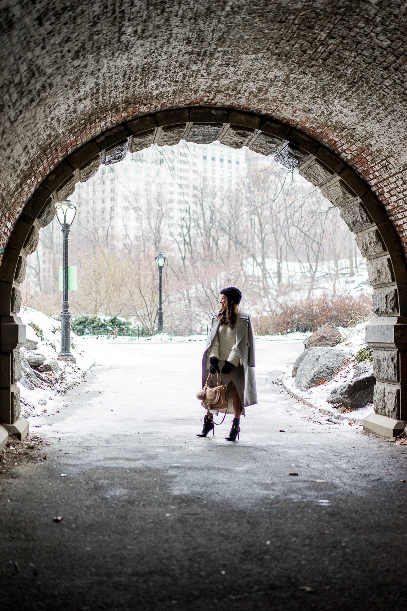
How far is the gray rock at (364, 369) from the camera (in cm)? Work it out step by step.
Edges: (353, 375), (372, 366)
Actual size ≈ 37.6 cm
Size in the image = √((372 - 353)² + (375 - 366)²) = 21 px
Focal length ≈ 510 px
Distance from the camera = focal length · actual size / size in the image = 510 · 37.6 / 21 = 913.1 cm
